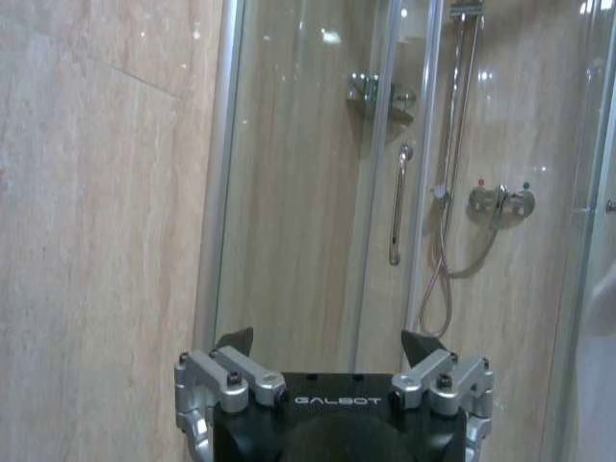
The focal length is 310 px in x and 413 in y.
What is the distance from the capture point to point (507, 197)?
3.624 feet

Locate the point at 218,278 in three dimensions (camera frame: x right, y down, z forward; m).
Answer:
(-0.208, 0.070, 0.686)

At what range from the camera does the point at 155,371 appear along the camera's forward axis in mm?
637

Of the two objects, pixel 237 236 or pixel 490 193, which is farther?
pixel 490 193

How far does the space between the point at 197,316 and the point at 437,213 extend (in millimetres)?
946

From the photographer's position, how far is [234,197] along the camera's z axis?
0.685 metres

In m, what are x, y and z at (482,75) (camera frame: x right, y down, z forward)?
(0.651, -0.462, 1.192)

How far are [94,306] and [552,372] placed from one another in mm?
1293

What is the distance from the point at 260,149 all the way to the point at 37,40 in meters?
0.360

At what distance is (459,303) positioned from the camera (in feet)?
3.896

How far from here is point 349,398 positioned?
132 mm

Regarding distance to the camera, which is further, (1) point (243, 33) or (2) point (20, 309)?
(1) point (243, 33)

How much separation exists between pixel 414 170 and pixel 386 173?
0.046m

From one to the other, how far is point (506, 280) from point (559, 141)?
0.400m

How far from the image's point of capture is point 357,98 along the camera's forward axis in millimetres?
559

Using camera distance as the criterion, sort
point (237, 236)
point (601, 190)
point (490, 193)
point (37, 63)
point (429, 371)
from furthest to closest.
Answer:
point (490, 193) → point (601, 190) → point (237, 236) → point (37, 63) → point (429, 371)

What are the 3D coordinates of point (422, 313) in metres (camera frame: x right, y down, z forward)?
(0.408, 0.216, 1.168)

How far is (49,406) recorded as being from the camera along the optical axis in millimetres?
488

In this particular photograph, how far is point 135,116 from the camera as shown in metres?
0.547

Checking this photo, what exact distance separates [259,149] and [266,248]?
0.158 m

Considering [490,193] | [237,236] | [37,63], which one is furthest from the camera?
[490,193]

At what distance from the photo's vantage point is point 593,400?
37.42 inches

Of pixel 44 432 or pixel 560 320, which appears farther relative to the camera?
pixel 560 320
